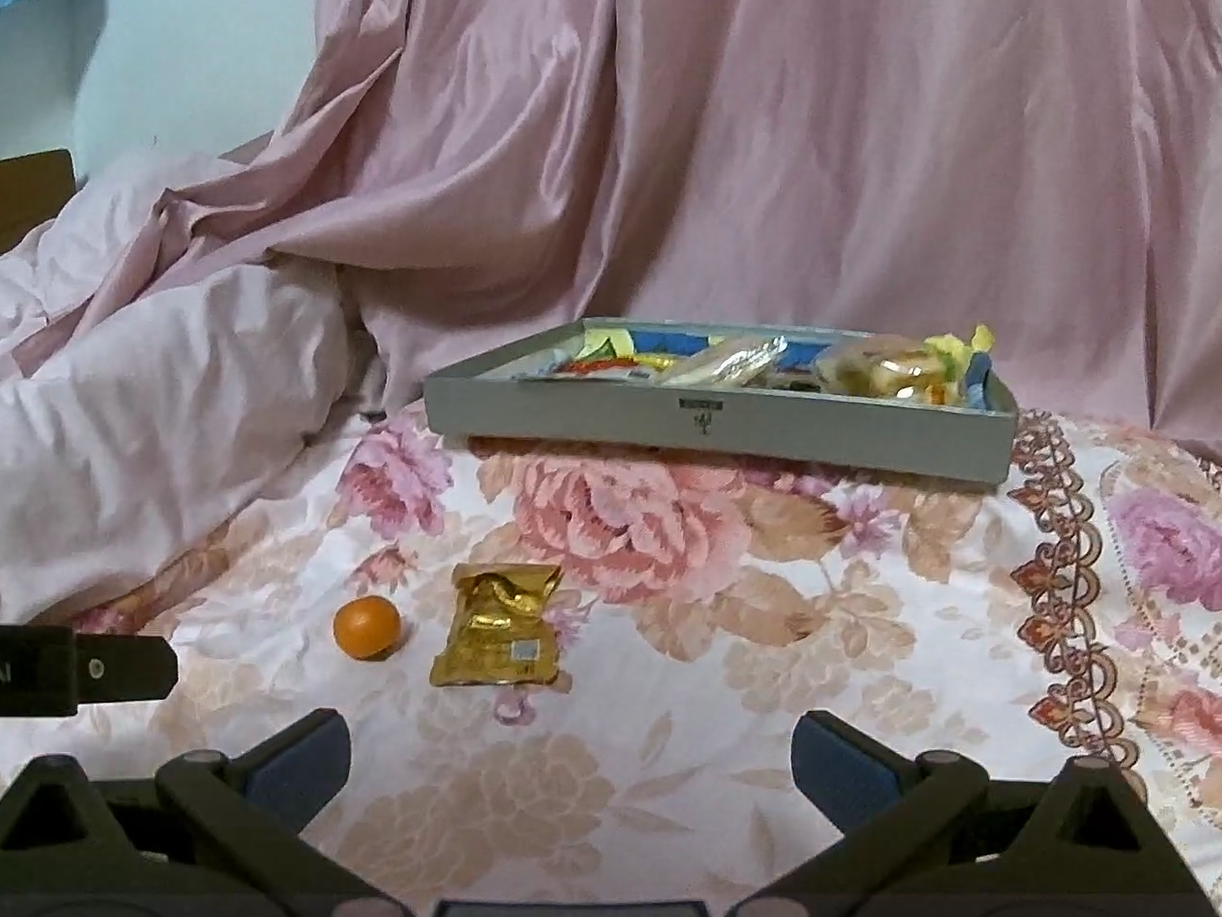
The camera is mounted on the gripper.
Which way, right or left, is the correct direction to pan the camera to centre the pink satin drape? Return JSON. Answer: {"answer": "right"}
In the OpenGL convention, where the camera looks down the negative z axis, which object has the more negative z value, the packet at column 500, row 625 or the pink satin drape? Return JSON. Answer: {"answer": "the pink satin drape"}
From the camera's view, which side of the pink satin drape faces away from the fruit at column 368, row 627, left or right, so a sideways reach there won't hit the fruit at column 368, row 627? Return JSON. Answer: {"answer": "right"}
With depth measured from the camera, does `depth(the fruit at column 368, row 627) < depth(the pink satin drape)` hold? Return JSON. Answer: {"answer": "yes"}
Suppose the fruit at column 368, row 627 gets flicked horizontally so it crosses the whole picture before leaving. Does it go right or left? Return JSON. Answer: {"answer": "right"}
